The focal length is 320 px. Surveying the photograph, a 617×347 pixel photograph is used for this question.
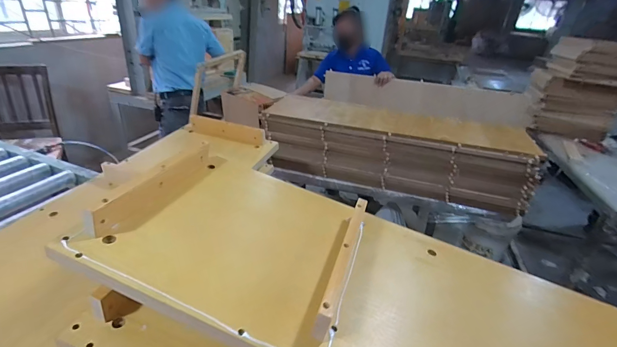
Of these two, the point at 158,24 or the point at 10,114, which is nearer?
the point at 158,24

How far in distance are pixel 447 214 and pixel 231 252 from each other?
3.863 ft

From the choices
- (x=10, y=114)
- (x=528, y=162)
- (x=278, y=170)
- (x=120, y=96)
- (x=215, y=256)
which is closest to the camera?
(x=215, y=256)

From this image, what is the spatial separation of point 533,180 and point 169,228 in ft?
4.166

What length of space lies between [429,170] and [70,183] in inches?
58.92

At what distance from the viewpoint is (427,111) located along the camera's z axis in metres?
1.874

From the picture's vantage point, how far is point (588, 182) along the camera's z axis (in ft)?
4.886

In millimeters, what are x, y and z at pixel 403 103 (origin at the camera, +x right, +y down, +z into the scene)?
(566, -416, 1910)

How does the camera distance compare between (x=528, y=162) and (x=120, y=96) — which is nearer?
(x=528, y=162)

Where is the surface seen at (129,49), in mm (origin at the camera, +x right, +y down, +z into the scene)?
(-1321, -916, 2353)

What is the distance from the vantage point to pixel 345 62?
2.102 metres

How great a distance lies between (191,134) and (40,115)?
67.81 inches

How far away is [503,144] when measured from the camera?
4.325 ft

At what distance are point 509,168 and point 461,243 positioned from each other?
3.369 ft

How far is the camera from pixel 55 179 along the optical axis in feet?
4.258

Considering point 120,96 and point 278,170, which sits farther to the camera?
point 120,96

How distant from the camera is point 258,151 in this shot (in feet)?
3.657

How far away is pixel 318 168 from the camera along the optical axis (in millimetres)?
1487

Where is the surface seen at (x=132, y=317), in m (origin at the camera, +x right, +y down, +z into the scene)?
(-0.290, 0.238, 0.527)

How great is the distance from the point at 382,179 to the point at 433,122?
1.183ft

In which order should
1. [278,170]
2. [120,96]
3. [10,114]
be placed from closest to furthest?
1. [278,170]
2. [10,114]
3. [120,96]

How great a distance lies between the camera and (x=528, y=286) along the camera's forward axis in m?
0.682

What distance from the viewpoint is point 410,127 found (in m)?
1.415
